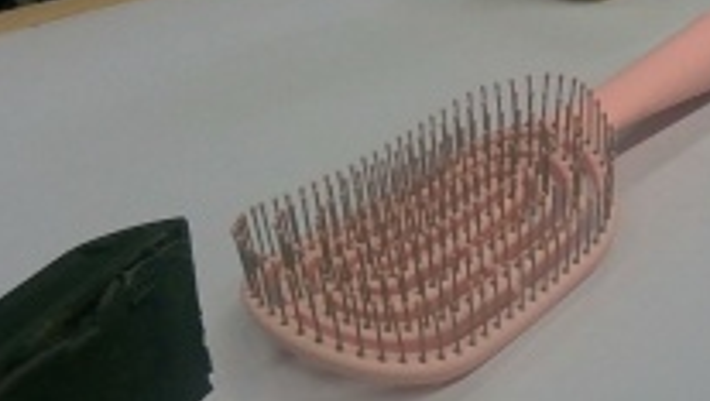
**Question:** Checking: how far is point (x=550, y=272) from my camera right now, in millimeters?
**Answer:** 210 mm.

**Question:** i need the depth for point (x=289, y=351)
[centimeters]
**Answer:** 20 cm.

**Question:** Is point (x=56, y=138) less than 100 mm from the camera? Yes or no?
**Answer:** No.

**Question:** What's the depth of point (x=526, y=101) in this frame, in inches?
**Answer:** 12 in.

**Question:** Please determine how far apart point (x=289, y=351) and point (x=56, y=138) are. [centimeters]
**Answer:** 16 cm.

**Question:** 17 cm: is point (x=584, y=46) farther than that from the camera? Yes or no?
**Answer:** Yes.

